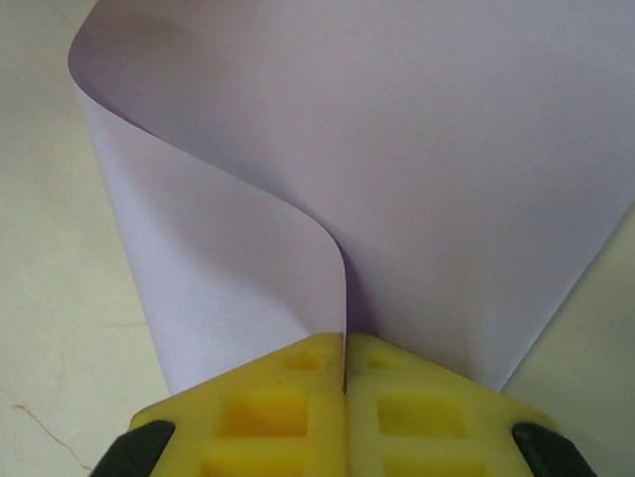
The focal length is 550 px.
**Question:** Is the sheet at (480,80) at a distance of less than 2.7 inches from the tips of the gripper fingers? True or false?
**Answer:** True

